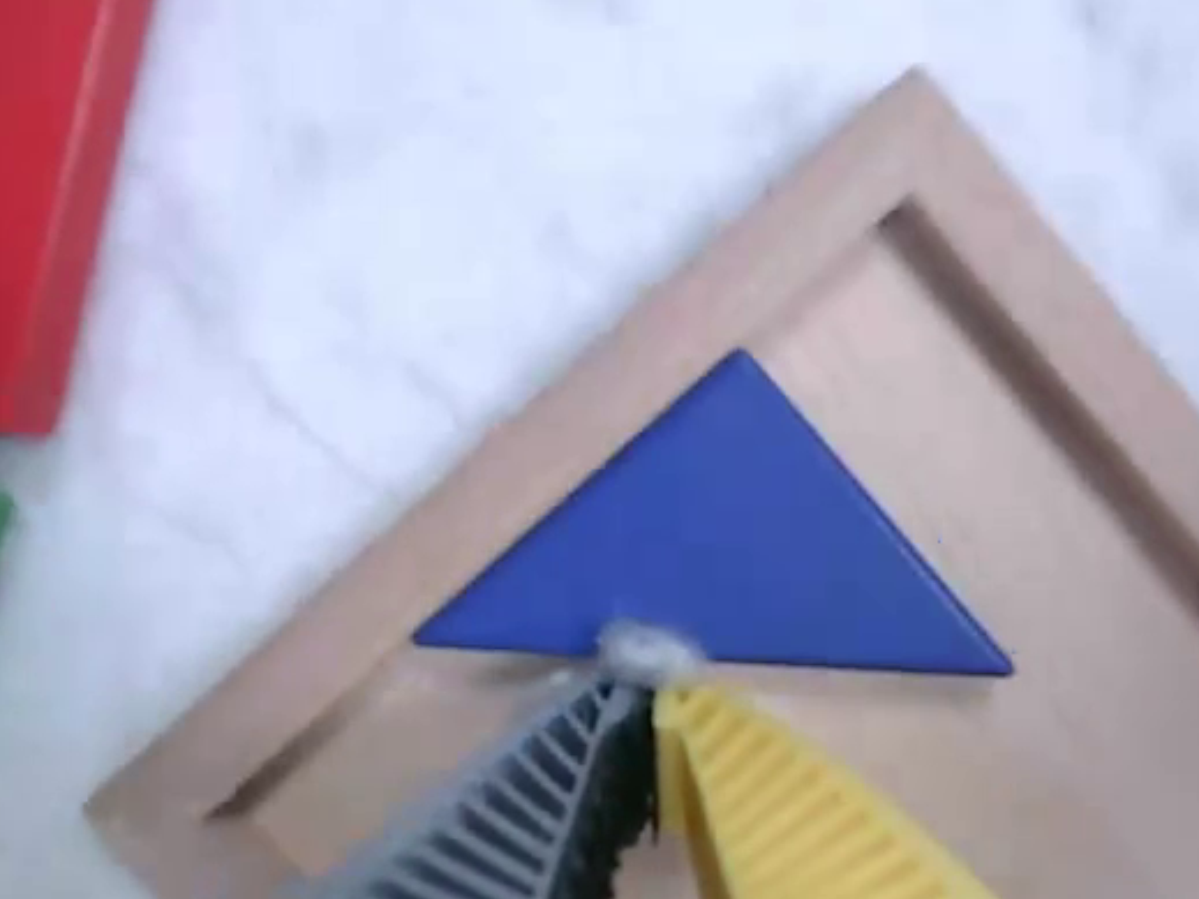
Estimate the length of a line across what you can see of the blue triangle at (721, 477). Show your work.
Actual size ≈ 3.3 cm
Endpoints: (712, 658), (727, 358)
Apparent size = √((727 - 712)² + (658 - 358)²) = 300 px
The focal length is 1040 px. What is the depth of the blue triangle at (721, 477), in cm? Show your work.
Distance = focal length · actual size / apparent size = 1040 · 3.3 / 300 = 11.4 cm
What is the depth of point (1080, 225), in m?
0.123
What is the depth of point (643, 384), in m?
0.114
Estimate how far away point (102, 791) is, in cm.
11.8
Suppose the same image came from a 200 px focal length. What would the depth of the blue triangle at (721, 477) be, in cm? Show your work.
Distance = focal length · actual size / apparent size = 200 · 3.3 / 300 = 2.2 cm
